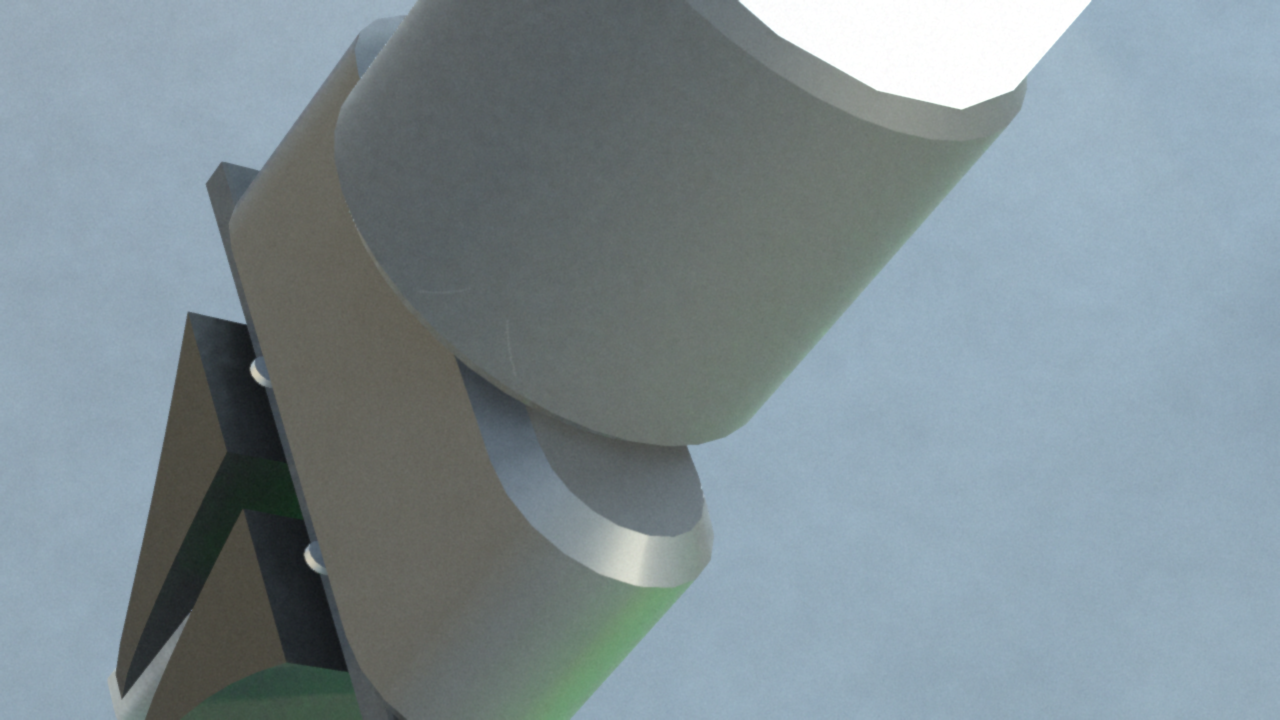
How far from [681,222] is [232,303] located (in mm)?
1880

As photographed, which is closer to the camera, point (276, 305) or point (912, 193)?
point (912, 193)

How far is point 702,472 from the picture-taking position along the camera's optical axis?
2.18 metres

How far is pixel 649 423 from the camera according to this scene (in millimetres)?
446

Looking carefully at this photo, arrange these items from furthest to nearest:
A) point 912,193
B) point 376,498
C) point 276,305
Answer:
1. point 276,305
2. point 376,498
3. point 912,193

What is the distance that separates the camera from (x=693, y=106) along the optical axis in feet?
1.36

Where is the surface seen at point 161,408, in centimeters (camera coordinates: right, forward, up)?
(-30.1, 221.6, -3.1)

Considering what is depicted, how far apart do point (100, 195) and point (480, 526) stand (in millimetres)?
1949

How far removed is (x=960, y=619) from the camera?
6.894 feet

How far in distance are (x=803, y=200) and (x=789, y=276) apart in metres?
0.01

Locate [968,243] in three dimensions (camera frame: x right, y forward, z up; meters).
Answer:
(0.218, 2.334, 0.077)

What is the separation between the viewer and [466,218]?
1.421ft

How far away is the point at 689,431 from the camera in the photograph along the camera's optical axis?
1.481ft

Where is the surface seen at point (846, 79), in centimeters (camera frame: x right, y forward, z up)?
(2.4, 41.4, 3.3)

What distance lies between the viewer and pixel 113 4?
249.8 centimetres

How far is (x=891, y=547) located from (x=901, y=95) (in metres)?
1.73

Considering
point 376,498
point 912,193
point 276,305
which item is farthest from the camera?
point 276,305

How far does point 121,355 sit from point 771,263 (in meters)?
1.85

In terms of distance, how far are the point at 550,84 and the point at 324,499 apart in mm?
78

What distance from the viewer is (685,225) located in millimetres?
424

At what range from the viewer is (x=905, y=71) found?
1.360ft
